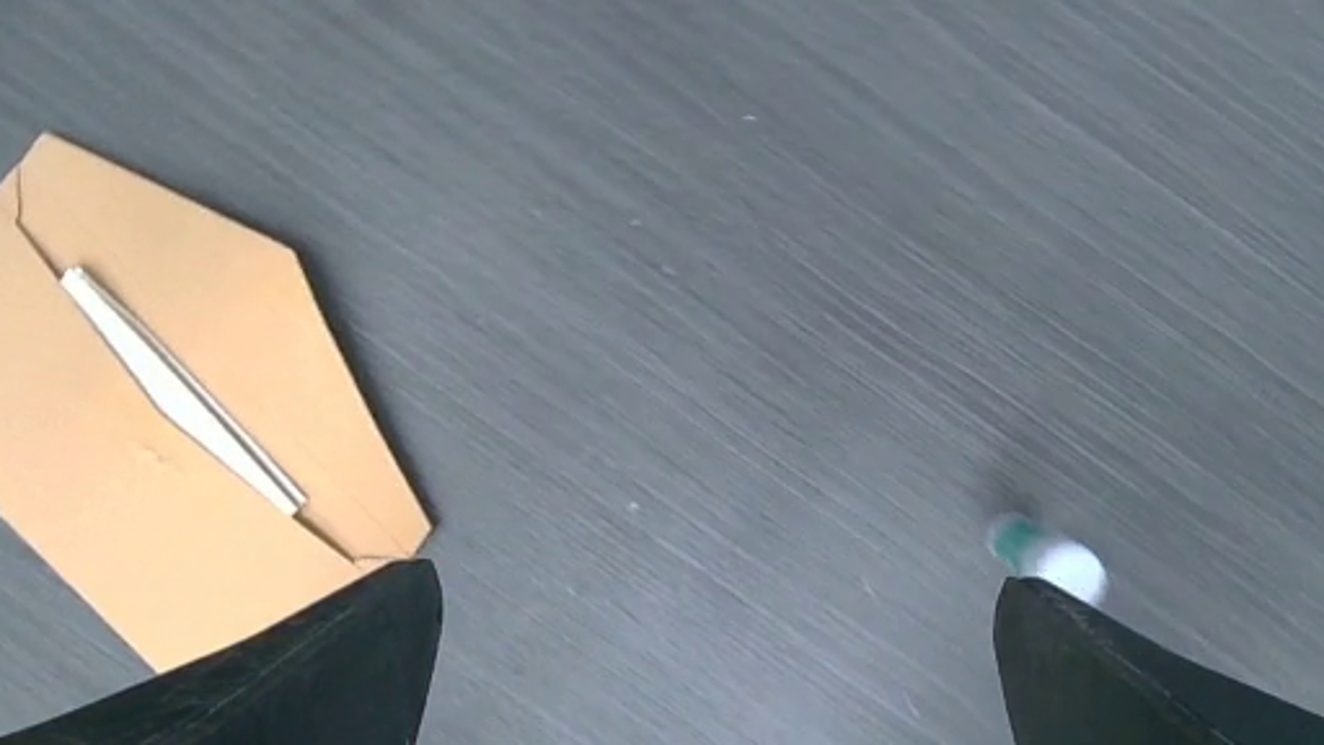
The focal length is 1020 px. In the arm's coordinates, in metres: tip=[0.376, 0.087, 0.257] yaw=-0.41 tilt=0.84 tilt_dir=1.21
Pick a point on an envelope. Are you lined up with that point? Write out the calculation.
Envelope: at (16, 386)
Where the gripper would land if lowered straight down: (756, 496)
Error right in the image ≈ -0.299 m
Error up in the image ≈ 0.041 m
Image right, in the arm's axes = (cos(yaw), sin(yaw)) = (cos(-0.41), sin(-0.41)) = (0.917, -0.399)
Image up, in the arm's axes = (-sin(yaw), cos(yaw)) = (0.399, 0.917)
Move = error right × image right + error up × image up = -0.299 × (0.917, -0.399) + 0.041 × (0.399, 0.917) = (-0.258, 0.157) m
New position = tip + move = (0.376, 0.087) + (-0.258, 0.157) = (0.118, 0.244) m
Length of the move = √((-0.258)² + 0.157²) = 0.302 m
Lined up (within 0.02 m)? 0.302 ≥ 0.02, so no
